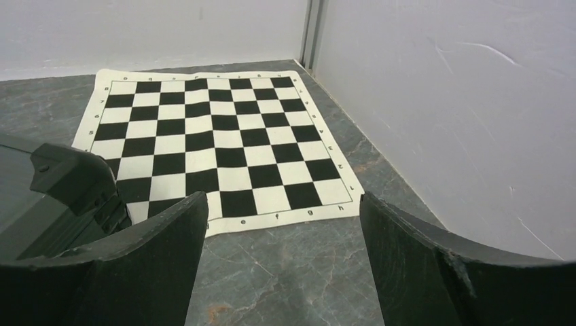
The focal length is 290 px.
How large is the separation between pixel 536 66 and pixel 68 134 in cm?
50.6

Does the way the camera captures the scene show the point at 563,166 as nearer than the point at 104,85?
Yes

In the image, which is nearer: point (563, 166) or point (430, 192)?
point (563, 166)

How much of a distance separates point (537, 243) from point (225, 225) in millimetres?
295

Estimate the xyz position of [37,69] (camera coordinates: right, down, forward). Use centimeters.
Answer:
(-39.9, -15.1, 46.6)

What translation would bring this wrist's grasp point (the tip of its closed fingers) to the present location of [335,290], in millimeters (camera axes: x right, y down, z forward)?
(45, 96, 113)

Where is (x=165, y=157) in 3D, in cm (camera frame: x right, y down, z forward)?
(-14.8, -0.8, 35.9)

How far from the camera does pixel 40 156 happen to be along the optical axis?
0.209 m

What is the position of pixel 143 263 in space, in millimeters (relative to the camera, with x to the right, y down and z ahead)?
(-41, 28, 83)

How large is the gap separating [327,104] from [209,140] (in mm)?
211

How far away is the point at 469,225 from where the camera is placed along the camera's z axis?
32.8 cm

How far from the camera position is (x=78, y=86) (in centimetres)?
45.3

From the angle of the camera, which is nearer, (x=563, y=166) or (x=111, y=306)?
(x=111, y=306)

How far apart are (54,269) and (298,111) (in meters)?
0.430

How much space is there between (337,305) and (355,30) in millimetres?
401

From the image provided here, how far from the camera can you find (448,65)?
318 millimetres

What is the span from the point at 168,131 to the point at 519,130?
0.395 m

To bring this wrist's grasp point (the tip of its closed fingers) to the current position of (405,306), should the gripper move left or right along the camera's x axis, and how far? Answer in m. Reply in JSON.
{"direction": "right", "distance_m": 0.040}

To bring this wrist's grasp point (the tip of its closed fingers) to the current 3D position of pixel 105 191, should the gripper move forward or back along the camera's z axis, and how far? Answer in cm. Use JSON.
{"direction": "forward", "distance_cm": 7.5}

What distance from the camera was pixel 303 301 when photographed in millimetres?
251

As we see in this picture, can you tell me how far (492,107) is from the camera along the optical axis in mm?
283

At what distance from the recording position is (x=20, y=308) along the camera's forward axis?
0.162ft

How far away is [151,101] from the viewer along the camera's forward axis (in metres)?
0.443

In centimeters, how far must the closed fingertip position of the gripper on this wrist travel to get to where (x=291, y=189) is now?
19.5

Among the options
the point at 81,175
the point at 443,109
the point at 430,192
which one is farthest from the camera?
the point at 430,192

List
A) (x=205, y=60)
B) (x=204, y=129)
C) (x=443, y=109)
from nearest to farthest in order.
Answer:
(x=443, y=109), (x=204, y=129), (x=205, y=60)

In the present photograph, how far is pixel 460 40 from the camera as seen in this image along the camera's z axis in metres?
0.301
